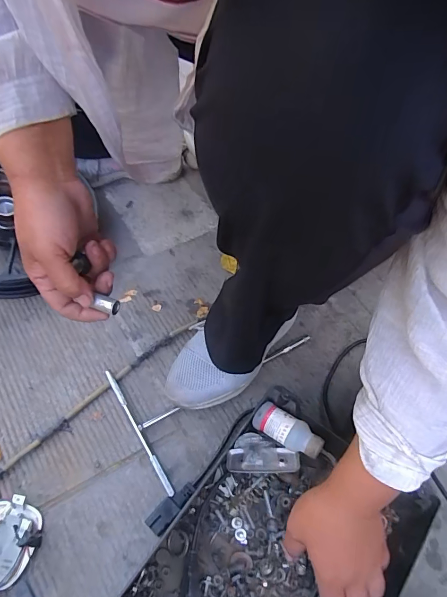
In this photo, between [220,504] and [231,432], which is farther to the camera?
[231,432]

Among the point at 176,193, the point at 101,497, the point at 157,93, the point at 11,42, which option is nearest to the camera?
the point at 11,42

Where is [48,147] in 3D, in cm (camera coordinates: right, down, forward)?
(-14.7, -12.3, 32.3)

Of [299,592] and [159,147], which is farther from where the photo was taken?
[159,147]

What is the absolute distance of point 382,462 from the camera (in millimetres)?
287

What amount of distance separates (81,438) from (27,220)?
0.290 metres

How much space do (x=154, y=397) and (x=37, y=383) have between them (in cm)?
16.3

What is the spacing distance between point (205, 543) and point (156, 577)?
0.210 feet

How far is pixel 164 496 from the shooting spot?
0.430 m

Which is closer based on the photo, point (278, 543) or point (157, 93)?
point (278, 543)

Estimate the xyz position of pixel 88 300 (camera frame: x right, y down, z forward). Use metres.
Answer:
(-0.124, 0.003, 0.340)

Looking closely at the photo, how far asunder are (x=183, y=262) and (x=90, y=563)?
441 millimetres

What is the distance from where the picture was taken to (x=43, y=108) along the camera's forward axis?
320 mm

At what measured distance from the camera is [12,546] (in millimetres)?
376

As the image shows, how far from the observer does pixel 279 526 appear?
1.367ft

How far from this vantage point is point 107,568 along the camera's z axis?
382 millimetres

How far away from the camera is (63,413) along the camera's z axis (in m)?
0.476

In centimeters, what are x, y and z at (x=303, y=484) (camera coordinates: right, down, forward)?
(9.2, 21.6, 42.2)

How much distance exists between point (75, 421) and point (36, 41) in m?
0.394

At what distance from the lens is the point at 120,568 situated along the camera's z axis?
1.257 ft

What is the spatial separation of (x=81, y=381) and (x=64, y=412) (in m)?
0.047

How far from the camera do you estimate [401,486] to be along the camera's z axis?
28.4cm

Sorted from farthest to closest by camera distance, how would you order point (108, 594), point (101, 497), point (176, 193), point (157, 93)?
point (176, 193) > point (157, 93) > point (101, 497) > point (108, 594)
